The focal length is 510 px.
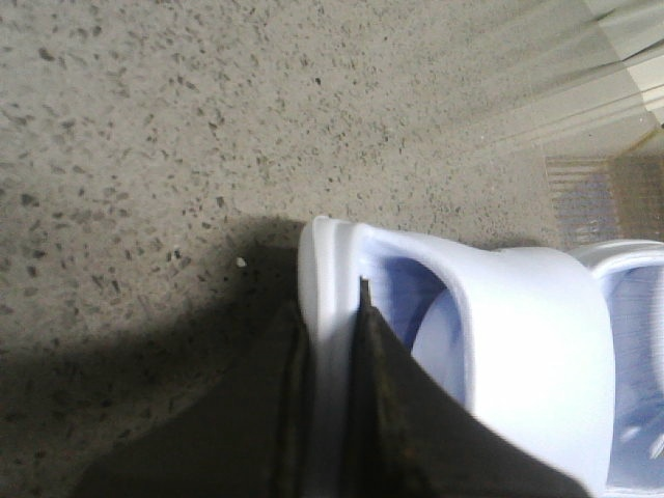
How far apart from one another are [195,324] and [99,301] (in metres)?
0.025

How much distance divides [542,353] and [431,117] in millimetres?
134

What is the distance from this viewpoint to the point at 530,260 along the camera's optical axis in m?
0.186

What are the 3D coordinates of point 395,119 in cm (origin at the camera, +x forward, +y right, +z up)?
(22.6, 2.8, 4.7)

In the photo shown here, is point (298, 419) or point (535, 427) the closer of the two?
point (298, 419)

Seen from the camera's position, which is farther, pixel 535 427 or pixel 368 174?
pixel 368 174

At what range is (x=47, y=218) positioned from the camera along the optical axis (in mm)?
106

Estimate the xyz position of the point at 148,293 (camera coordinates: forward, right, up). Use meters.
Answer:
(0.120, -0.043, -0.016)

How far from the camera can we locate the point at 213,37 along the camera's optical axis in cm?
15.3

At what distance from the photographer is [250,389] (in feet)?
0.261

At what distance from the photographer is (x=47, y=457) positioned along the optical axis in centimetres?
9.7

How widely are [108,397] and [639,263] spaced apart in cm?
24.3

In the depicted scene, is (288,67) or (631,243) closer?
(288,67)

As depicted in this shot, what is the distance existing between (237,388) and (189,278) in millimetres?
54

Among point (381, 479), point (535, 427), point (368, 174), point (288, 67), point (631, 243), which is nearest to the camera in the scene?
point (381, 479)

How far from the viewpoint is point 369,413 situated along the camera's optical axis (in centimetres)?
8.6

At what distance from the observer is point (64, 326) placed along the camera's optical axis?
10.4cm

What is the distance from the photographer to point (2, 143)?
0.103 metres

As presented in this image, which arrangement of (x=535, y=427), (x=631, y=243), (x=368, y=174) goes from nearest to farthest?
(x=535, y=427) < (x=368, y=174) < (x=631, y=243)

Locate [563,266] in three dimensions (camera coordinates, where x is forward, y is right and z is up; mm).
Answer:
(193, 87, -15)

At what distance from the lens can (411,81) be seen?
0.246m

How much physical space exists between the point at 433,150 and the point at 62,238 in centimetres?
18.0

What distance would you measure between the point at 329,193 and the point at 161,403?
89mm
